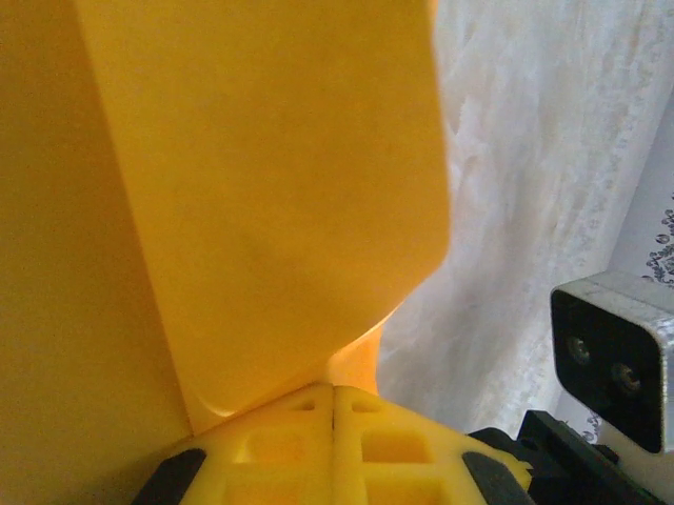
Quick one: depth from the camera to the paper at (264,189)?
6.2 centimetres.
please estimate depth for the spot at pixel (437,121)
9.4 centimetres.
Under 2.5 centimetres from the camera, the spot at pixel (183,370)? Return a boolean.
False
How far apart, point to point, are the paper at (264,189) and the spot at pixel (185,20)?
2.4 centimetres.
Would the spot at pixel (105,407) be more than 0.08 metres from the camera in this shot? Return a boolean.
False
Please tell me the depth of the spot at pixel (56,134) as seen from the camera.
4.1 centimetres.
